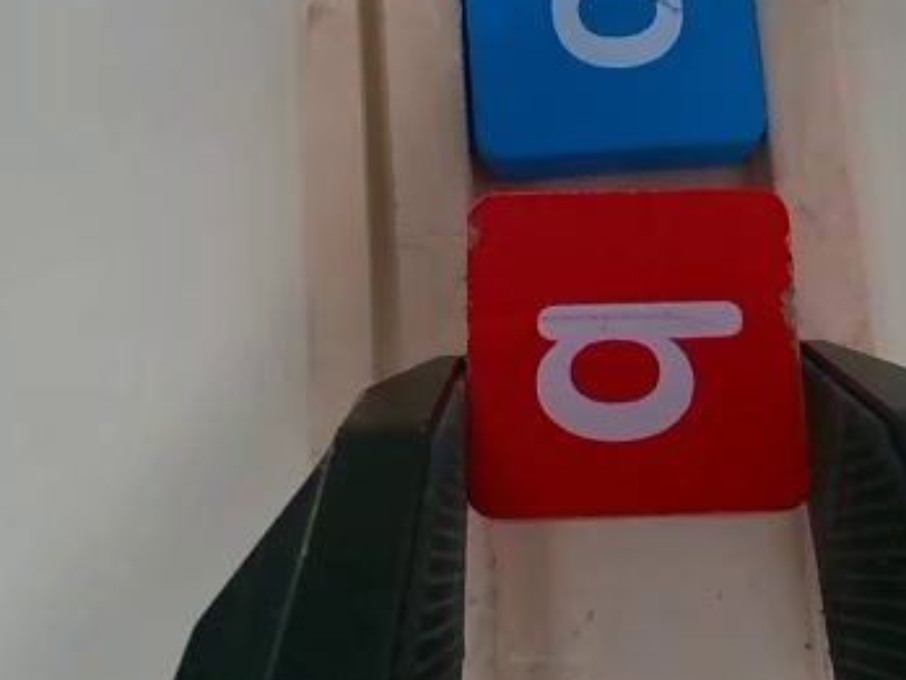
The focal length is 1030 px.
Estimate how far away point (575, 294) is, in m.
0.096
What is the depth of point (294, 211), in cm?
12.1
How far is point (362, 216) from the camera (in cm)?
10.9
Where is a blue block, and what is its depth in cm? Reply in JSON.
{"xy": [611, 27], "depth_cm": 10.6}
